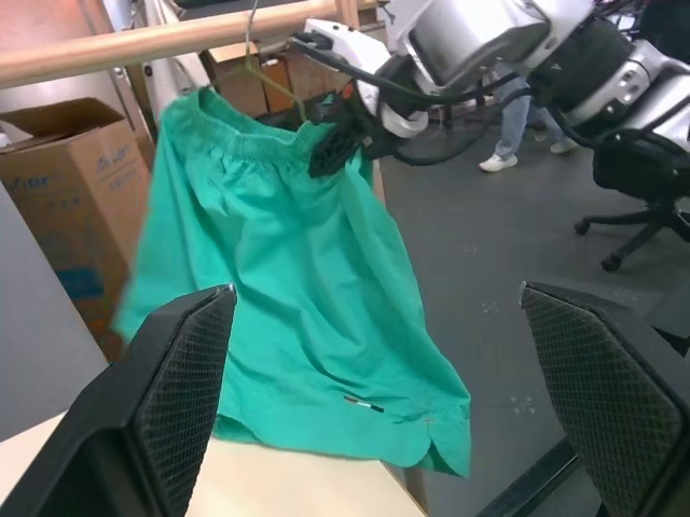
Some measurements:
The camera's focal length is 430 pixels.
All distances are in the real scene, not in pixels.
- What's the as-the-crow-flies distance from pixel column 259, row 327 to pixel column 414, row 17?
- 28.5 cm or so.
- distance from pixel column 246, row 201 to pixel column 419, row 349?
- About 20.6 cm.
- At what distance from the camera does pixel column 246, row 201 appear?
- That's 39.5 cm.
